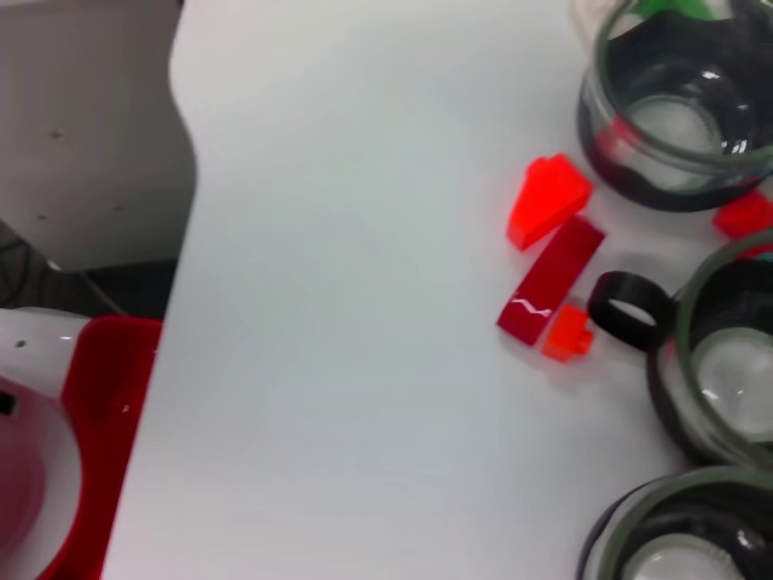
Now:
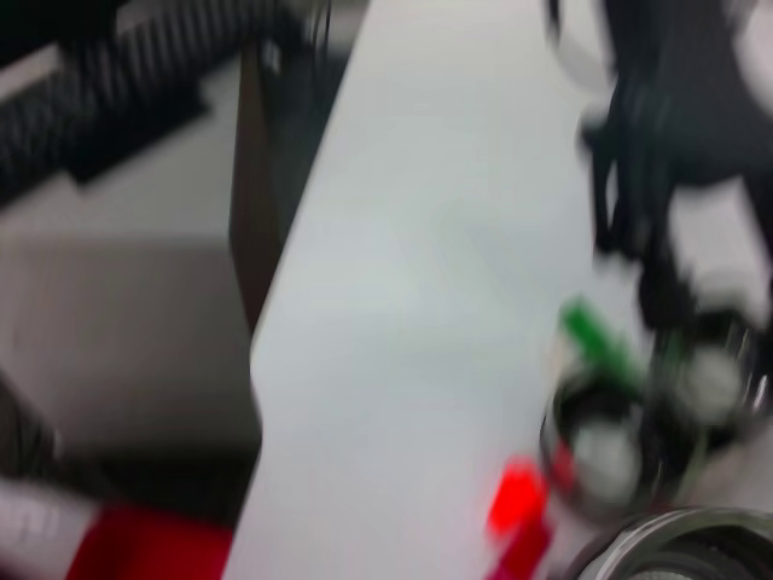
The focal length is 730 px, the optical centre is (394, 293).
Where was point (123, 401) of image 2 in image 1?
[105, 216]
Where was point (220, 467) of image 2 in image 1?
hidden
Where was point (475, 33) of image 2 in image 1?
out of view
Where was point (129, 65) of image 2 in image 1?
out of view
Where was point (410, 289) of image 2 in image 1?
out of view
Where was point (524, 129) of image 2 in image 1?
out of view
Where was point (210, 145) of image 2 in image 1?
out of view
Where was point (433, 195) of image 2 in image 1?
out of view
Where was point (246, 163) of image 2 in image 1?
out of view
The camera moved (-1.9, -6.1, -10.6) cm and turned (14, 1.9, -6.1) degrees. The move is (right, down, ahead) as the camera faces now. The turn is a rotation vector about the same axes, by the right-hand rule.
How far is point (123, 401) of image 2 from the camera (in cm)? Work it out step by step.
In image 1: (105, 216)
Lens distortion: small
Without the rotation = (105, 216) rotated by (-14, -1.9, 6.1) degrees = (77, 363)
Shift in x = 77 - 123 = -46 px
Pixels from centre = 77 - 394 = -317 px
Depth = (focal length · move right - pixels from centre · move ahead) / shift = (730 · (-1.9) - (-317) · (-10.6)) / (-46) = (-1387 - 3360.2) / (-46) = -4747.2 / (-46) = 103.2 cm
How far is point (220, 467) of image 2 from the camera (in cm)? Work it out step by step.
In image 1: hidden, so can't triangulate
Estimated depth ≈ 117.1 cm
